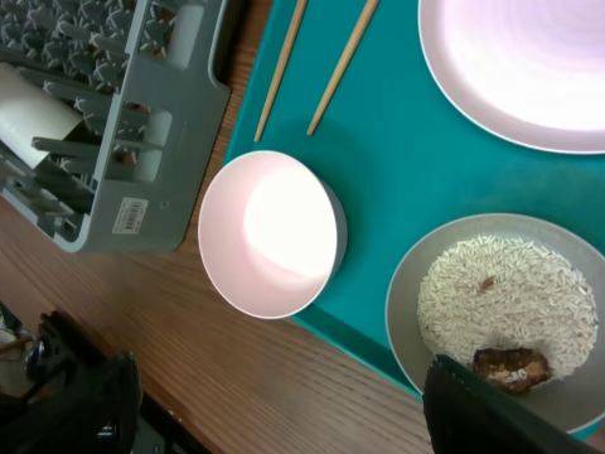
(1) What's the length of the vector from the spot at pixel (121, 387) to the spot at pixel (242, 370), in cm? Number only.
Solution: 29.8
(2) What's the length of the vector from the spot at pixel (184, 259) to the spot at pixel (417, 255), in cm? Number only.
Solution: 23.3
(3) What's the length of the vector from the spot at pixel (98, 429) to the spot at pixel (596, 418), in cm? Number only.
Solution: 22.2
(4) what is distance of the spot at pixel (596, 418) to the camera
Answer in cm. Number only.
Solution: 19.9
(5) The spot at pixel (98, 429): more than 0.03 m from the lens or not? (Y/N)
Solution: Y.
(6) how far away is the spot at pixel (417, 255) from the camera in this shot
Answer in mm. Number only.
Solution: 254
